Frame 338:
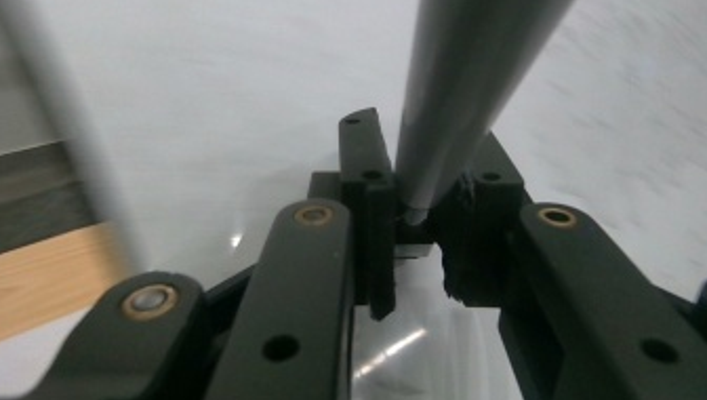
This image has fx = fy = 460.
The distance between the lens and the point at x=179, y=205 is 10.0 centimeters.
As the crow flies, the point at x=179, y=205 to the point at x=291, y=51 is 5.1 centimeters.
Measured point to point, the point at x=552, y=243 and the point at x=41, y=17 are 11.0 centimeters apart.
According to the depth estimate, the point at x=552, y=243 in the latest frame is 7.1 centimeters from the camera.
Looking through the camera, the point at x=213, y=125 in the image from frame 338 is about 10.8 centimeters away.
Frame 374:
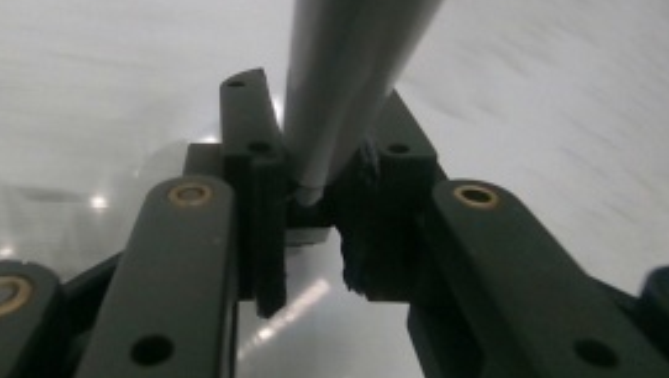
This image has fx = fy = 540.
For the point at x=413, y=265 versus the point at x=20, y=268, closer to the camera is the point at x=20, y=268.
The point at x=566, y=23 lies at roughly 20.5 centimeters from the camera.
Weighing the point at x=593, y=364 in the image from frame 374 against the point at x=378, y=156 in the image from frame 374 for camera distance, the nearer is the point at x=593, y=364 in the image from frame 374.
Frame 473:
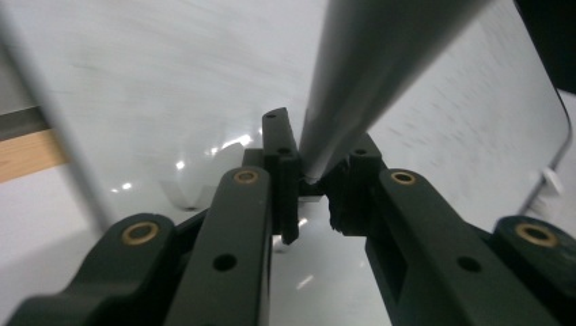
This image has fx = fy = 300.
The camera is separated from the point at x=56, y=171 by 24.7 centimeters.
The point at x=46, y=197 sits 22.7 centimeters from the camera.
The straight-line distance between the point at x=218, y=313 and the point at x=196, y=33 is 10.6 centimeters.
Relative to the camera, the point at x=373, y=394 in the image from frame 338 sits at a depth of 10.8 centimeters.
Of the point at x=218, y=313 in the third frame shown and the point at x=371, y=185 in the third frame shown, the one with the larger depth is the point at x=371, y=185 in the third frame shown.
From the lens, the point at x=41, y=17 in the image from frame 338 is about 9.8 centimeters away.
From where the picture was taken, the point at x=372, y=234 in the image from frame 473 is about 8.3 centimeters away.
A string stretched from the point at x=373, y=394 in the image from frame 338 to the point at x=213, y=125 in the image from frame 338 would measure 7.3 centimeters.
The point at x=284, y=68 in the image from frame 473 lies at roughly 13.4 centimeters from the camera.
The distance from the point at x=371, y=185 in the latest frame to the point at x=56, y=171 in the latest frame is 27.3 centimeters.
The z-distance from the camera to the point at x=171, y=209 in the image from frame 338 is 9.9 centimeters.
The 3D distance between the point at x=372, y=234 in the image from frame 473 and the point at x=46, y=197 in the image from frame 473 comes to 25.6 centimeters.
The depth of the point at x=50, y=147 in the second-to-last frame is 9.7 centimeters.
